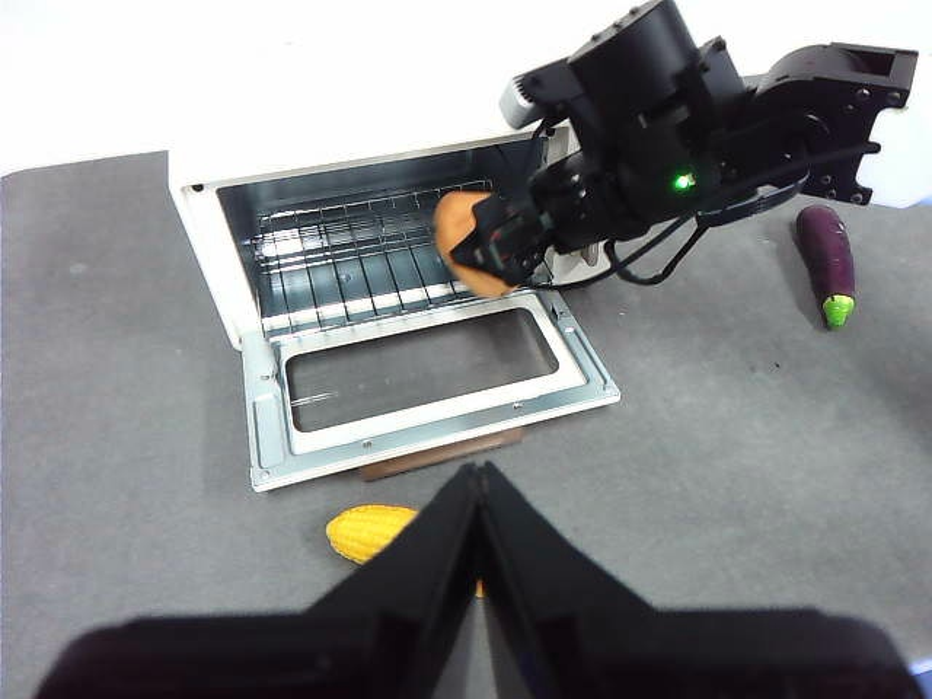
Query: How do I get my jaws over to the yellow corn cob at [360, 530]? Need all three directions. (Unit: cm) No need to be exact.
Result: The move is 8 cm to the left, 21 cm down and 28 cm forward.
